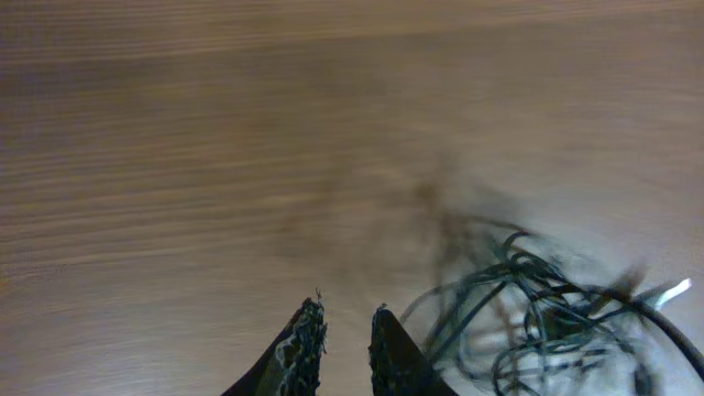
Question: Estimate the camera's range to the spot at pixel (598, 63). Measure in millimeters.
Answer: about 231 millimetres

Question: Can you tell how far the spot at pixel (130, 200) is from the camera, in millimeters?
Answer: about 191 millimetres

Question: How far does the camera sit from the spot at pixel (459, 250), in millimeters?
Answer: about 224 millimetres

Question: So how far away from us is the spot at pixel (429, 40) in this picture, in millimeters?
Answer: about 212 millimetres

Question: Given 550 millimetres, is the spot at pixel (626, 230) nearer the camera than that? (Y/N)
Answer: Y

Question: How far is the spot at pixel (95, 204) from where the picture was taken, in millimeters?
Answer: about 189 millimetres

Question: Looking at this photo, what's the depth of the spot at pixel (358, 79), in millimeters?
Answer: about 206 millimetres

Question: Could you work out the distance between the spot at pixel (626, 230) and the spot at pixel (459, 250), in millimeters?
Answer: about 123 millimetres

